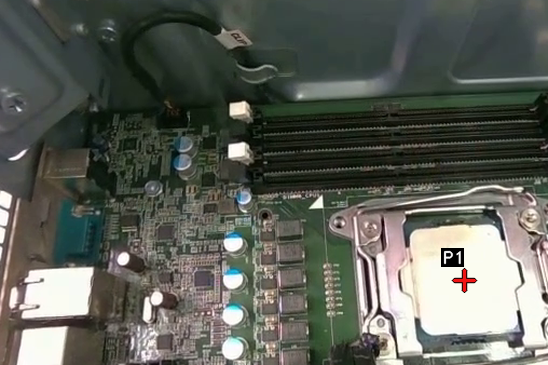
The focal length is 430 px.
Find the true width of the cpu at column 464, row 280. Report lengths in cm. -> 5.0 centimeters
